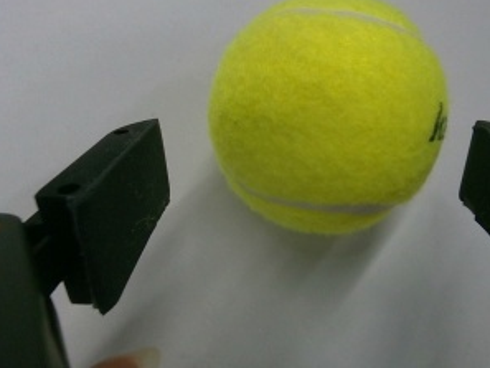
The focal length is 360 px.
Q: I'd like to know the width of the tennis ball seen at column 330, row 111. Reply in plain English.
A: Something like 5.9cm.
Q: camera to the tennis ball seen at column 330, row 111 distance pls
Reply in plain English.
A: Close to 7.5cm.
